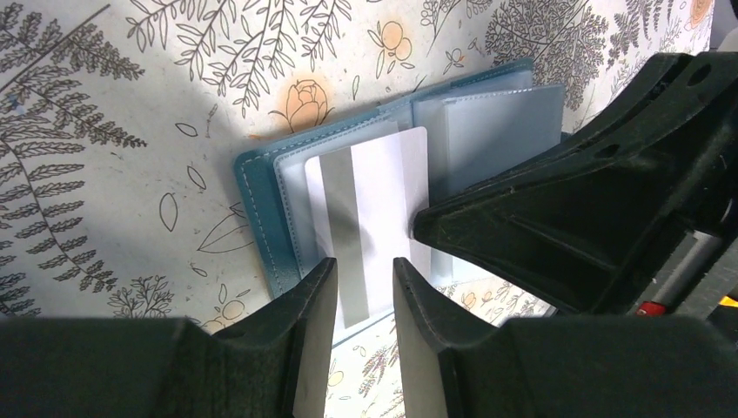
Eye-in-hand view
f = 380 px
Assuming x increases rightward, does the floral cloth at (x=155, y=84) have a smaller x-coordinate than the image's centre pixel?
Yes.
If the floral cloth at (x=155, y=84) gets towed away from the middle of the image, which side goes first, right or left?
Left.
